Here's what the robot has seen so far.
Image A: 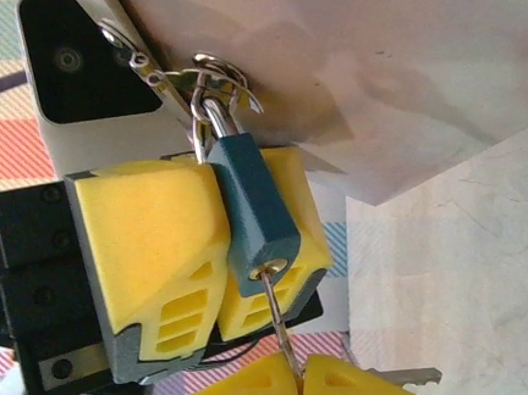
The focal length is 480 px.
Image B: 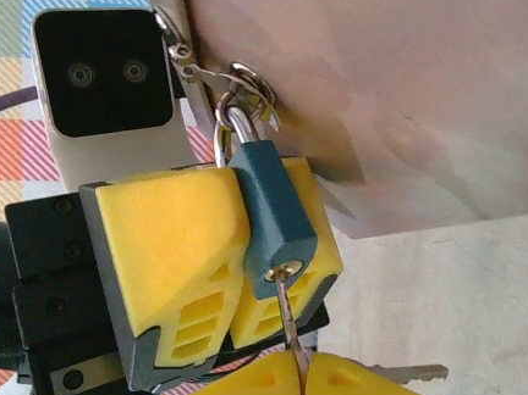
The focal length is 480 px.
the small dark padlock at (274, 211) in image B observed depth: 91 millimeters
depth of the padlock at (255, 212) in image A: 86 millimeters
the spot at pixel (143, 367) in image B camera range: 121 millimeters
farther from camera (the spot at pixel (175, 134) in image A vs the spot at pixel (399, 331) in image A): The spot at pixel (399, 331) in image A
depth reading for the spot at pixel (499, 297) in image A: 246 millimeters
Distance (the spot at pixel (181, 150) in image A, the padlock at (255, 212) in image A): 91 millimeters
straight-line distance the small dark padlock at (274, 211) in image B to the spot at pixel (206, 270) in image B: 19 millimeters
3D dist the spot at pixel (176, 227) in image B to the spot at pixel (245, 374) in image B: 33 millimeters
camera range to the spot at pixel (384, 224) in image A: 467 millimeters
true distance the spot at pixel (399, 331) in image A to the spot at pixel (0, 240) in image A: 369 millimeters
